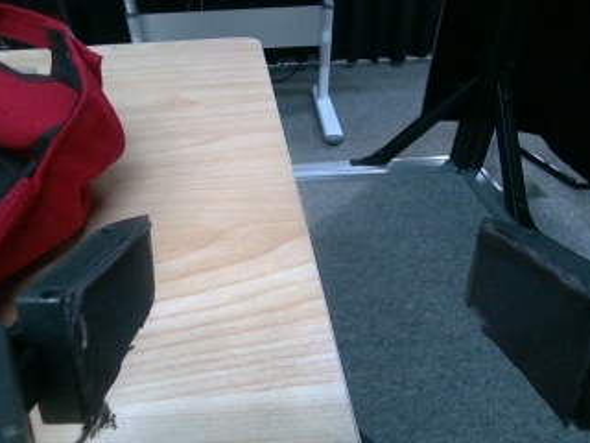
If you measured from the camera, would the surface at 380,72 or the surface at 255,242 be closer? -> the surface at 255,242
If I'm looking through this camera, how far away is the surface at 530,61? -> 1115 mm
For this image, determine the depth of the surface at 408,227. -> 1144 mm
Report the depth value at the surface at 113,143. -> 189 mm
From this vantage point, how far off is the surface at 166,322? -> 152 mm
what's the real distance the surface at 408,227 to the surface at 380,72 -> 1230 mm
